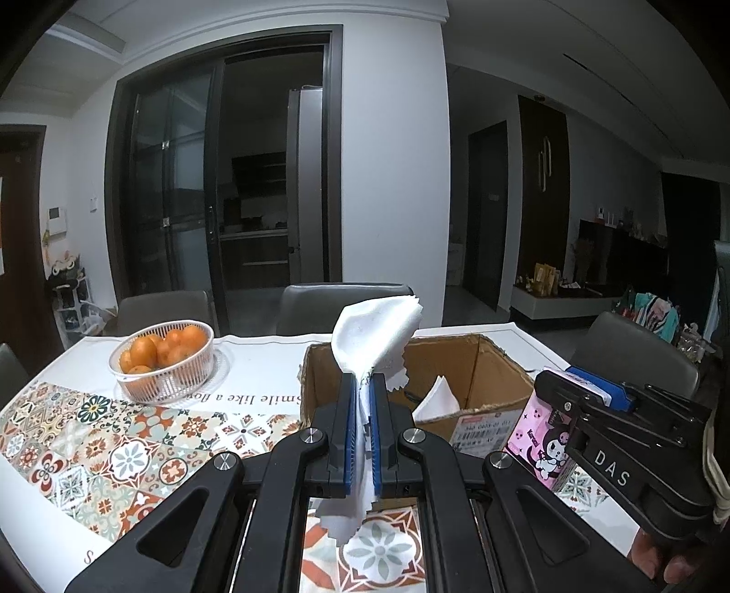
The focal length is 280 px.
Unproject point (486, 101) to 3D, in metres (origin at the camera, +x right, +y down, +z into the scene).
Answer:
(1.387, -2.328, 2.245)

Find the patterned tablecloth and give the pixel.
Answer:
(114, 438)

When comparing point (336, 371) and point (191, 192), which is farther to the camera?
point (191, 192)

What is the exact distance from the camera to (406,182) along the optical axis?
1348 mm

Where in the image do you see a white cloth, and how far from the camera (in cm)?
[377,335], 14.6 cm

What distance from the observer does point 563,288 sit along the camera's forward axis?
7.047ft

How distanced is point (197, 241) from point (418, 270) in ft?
4.34

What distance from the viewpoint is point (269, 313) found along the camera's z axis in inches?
105.46

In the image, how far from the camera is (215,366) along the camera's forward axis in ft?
1.80

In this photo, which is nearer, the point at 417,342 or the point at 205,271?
the point at 417,342

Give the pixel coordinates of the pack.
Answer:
[545, 438]

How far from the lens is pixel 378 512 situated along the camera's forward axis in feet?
0.85

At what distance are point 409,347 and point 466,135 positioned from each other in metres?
3.77

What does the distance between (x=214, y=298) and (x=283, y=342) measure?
1157 mm

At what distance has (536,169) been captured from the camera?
80.13 inches

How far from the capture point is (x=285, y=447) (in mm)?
73

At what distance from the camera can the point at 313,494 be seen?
0.07 meters

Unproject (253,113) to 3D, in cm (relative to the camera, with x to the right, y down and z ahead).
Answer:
(-132.9, -241.8, 263.4)

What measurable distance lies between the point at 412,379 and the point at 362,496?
0.28m

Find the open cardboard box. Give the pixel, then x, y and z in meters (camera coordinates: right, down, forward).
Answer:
[484,365], at (0.164, 0.074, 0.347)

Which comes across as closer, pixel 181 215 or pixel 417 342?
pixel 417 342
